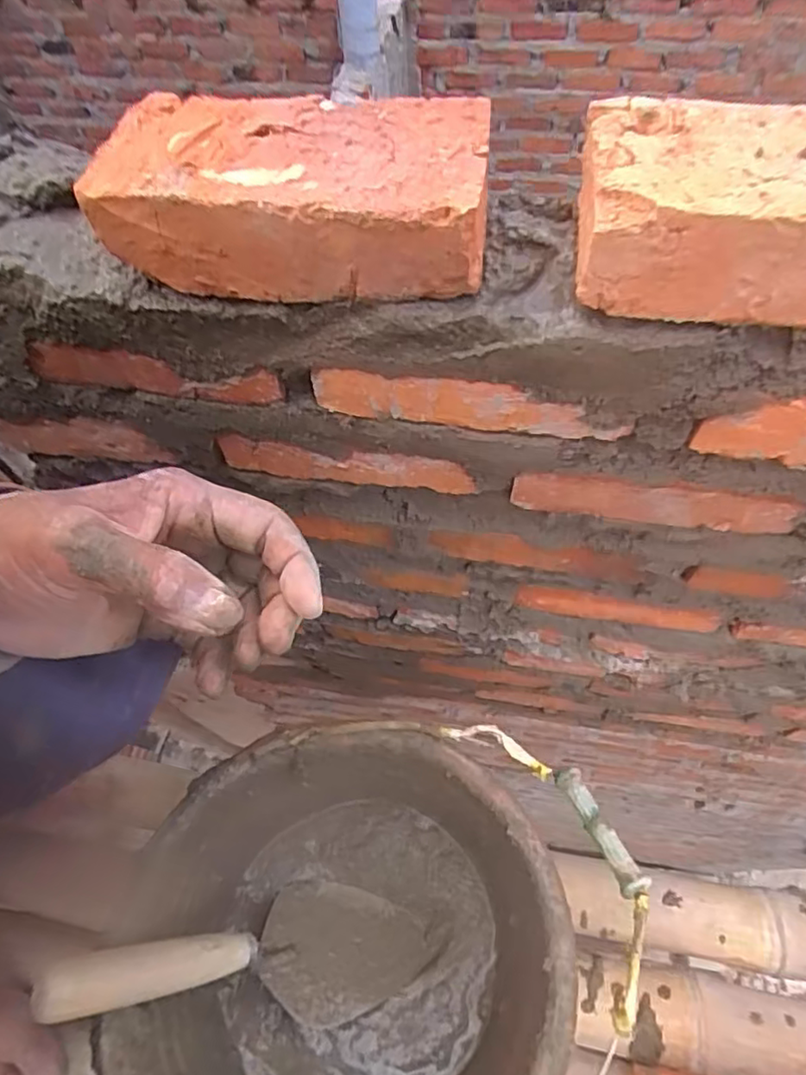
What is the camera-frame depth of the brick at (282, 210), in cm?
26.0
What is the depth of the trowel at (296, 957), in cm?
41.0
